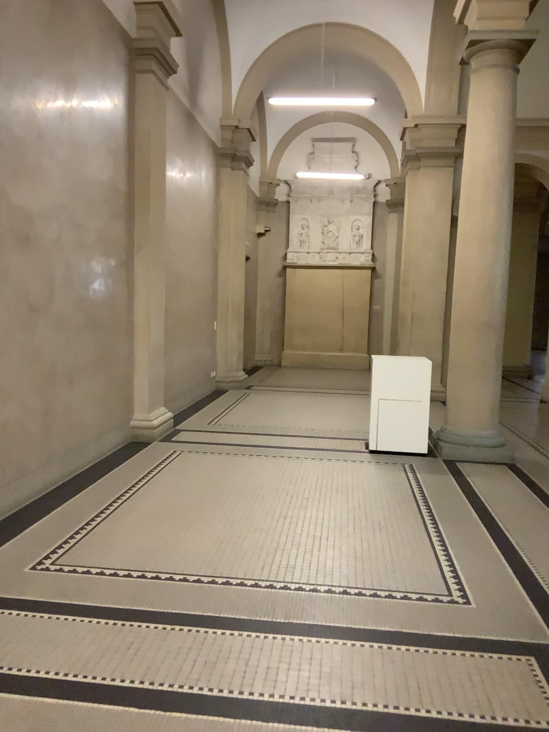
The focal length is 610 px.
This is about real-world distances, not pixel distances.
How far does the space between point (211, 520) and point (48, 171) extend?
282 centimetres

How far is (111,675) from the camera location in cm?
244

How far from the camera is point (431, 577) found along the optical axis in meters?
3.40

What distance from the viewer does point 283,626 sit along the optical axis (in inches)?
112

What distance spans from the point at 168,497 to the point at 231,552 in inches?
44.0

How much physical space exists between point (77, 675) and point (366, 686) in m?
1.15

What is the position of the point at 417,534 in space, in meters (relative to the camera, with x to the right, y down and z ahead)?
(0.94, 1.13, 4.02)

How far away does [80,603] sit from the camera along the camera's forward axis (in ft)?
9.88

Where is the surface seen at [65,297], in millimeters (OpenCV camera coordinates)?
(-1686, -534, 4867)

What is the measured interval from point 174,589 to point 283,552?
77 cm

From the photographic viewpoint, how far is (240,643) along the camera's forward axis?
2.69 m

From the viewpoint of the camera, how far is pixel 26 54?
4.12 meters

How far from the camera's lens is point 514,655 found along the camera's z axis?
2.65m

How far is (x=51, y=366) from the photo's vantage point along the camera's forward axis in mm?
4746

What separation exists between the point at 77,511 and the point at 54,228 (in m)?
2.13

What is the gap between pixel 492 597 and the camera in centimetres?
319

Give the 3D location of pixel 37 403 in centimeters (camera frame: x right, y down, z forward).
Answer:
(-181, 30, 459)
